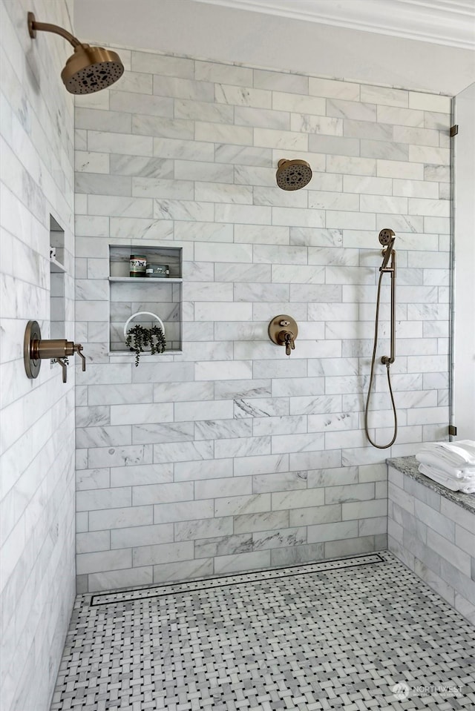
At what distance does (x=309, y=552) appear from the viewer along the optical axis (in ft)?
8.87

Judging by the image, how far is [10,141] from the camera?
1.21 metres

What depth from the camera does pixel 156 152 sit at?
2.41 m

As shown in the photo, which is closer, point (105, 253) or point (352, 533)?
point (105, 253)

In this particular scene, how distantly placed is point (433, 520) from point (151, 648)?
1509 millimetres

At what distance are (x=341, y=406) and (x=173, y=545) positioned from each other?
1.24 metres

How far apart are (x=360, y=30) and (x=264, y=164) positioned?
2.86ft

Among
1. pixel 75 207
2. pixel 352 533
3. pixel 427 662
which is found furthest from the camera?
pixel 352 533

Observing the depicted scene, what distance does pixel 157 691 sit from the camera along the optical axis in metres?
1.75

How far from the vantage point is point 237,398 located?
2.57 metres

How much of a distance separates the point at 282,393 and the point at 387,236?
108cm

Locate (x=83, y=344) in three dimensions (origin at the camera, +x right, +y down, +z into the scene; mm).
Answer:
(-787, -57, 2344)

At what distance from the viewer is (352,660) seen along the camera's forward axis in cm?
191

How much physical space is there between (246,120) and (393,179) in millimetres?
951

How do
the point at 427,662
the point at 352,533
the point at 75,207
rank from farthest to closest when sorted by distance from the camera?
the point at 352,533 → the point at 75,207 → the point at 427,662

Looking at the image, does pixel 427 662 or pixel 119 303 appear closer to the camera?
pixel 427 662

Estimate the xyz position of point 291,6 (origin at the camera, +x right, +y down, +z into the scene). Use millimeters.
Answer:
(277, -1799, 2359)

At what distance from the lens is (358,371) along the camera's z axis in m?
2.76

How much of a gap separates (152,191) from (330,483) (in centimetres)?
194

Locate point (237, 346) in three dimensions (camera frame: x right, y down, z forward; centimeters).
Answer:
(0, -5, 256)

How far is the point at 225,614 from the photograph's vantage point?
7.25ft

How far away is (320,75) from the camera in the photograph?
2619 millimetres

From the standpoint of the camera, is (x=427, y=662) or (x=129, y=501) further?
(x=129, y=501)
